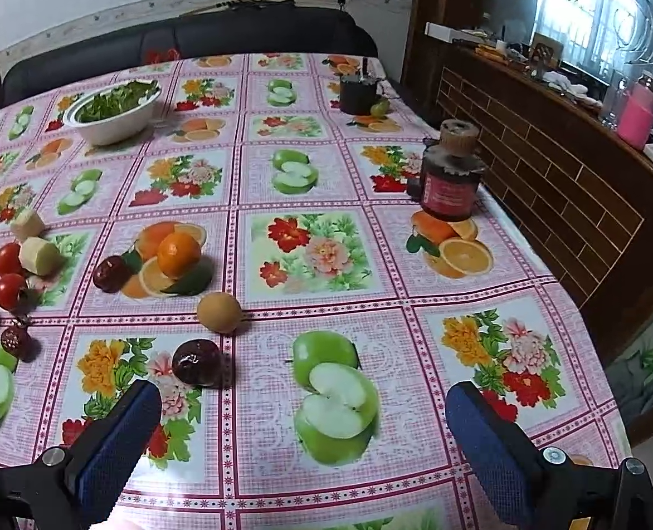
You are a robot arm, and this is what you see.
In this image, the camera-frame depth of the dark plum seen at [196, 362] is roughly 16.9 centimeters.
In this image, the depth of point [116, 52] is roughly 108.6 centimeters.
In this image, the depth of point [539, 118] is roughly 72.6 centimeters.
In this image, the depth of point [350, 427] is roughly 17.3 centimeters.
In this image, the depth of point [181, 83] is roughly 48.9 centimeters.
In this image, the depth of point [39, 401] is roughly 15.2 centimeters.
